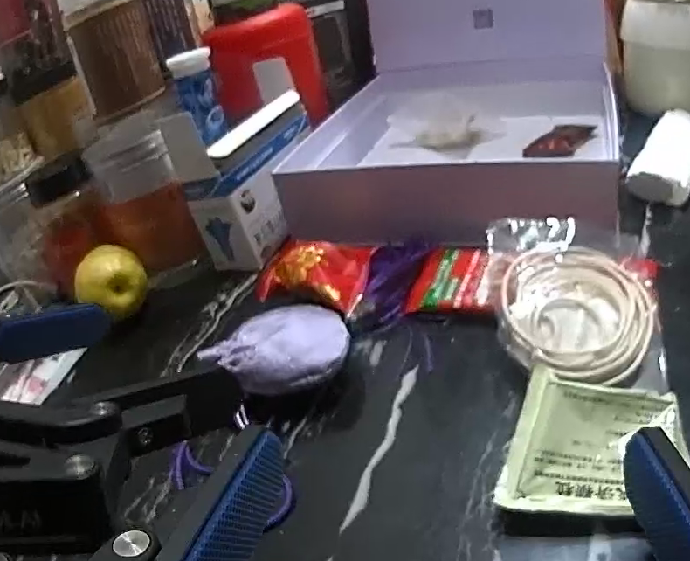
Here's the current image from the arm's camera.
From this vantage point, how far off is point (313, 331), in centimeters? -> About 25.4 cm
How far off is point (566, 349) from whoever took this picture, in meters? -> About 0.213 m
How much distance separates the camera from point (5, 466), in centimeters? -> About 9.7 cm
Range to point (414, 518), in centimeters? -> About 19.0 cm
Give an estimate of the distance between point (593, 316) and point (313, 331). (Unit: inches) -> About 5.1 in
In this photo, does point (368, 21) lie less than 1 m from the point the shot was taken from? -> Yes
